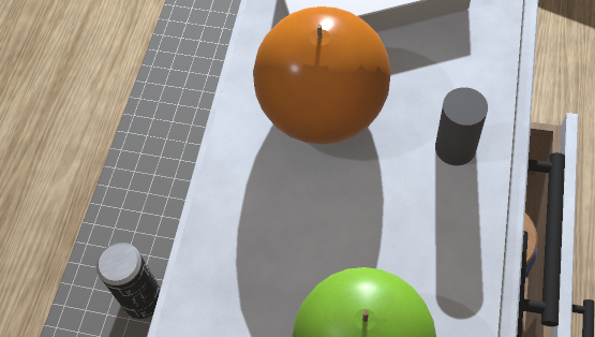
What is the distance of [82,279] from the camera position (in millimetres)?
1079

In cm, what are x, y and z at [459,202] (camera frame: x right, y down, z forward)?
(9.8, 2.0, 49.2)

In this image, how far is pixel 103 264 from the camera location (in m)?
0.942

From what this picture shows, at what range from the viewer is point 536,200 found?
909 millimetres

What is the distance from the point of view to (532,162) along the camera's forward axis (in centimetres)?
57.8

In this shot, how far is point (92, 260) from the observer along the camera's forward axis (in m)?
1.091

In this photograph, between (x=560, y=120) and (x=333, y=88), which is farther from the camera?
(x=560, y=120)

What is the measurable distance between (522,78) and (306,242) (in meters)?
0.187

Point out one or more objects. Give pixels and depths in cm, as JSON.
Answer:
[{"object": "can", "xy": [129, 279], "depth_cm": 93.4}, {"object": "cylinder", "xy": [460, 126], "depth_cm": 46.3}]

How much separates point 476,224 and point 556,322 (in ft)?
0.319

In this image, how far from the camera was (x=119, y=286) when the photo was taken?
936 millimetres

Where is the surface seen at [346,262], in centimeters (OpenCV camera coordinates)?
(2.9, 5.5, 47.8)

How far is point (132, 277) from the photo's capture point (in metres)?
0.936

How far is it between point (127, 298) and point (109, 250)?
6.7 cm

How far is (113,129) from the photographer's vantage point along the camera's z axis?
2.132 m

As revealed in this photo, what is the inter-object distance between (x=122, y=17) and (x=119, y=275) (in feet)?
4.939
